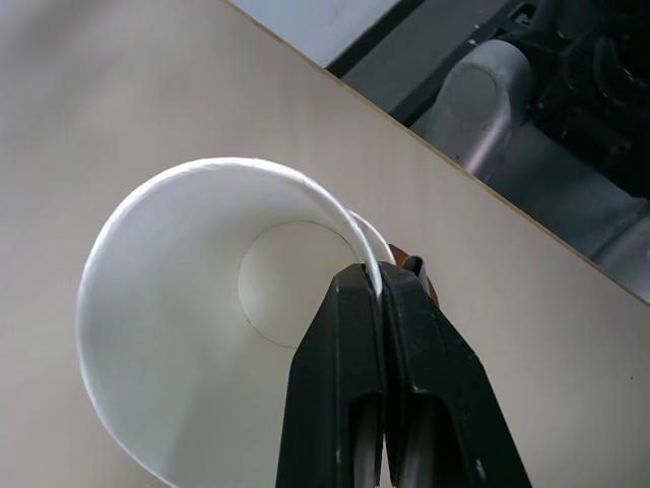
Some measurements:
the surface at x=265, y=223 distance from lens: 142 millimeters
the surface at x=555, y=53 distance from lens: 375 millimeters
the surface at x=479, y=368 distance from lens: 62 millimeters
the surface at x=624, y=249 distance from lens: 375 millimeters
the surface at x=496, y=45 distance from lens: 395 millimeters
the surface at x=457, y=37 distance from lens: 949 millimeters
